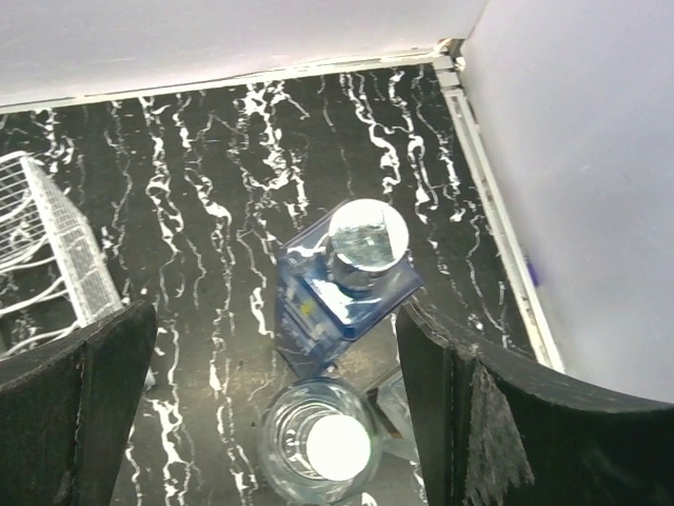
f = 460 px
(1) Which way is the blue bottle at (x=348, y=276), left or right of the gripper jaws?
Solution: Right.
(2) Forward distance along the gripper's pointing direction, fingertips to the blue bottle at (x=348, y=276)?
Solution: 0.038 m.
